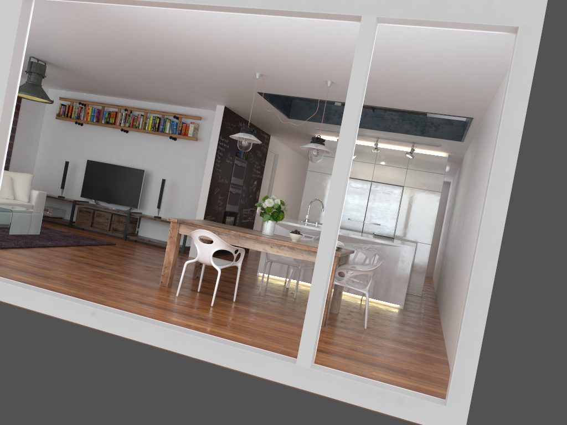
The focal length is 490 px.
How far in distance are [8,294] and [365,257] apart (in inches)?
178

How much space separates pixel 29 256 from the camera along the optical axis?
18.1 feet

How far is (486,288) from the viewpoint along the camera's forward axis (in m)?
2.72

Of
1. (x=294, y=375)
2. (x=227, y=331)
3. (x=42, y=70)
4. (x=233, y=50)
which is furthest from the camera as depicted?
(x=42, y=70)

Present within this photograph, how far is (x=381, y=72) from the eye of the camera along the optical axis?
4694 millimetres

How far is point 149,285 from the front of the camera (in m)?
5.17

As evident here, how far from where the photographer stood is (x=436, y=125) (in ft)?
23.9

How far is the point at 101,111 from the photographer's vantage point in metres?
9.05

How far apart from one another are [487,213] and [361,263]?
4184mm

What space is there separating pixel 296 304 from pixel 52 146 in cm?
643

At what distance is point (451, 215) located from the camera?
887 cm

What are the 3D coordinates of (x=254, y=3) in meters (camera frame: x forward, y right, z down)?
(3.18, -0.19, -1.36)

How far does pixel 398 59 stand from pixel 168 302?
9.84 feet

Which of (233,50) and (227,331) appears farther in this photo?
(233,50)

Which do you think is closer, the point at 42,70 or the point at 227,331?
the point at 227,331

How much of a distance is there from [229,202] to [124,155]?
2.14 meters

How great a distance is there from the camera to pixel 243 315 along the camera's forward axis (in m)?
4.61

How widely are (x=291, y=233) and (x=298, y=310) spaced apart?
85 cm

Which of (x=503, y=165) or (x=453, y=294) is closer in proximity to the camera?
(x=503, y=165)

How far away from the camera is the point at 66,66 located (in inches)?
281

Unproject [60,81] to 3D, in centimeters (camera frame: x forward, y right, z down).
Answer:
(847, -385, -227)

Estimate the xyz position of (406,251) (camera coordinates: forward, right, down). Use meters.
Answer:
(6.66, 1.66, 0.53)

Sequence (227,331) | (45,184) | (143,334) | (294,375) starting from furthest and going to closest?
1. (45,184)
2. (227,331)
3. (143,334)
4. (294,375)
